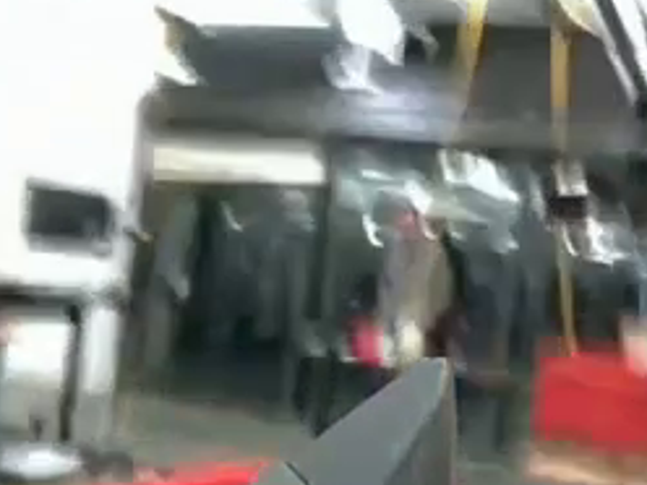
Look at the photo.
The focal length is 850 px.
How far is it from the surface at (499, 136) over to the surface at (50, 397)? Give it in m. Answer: 2.86 meters
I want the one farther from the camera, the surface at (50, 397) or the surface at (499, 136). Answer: the surface at (499, 136)
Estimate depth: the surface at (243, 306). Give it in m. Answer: 5.61 meters
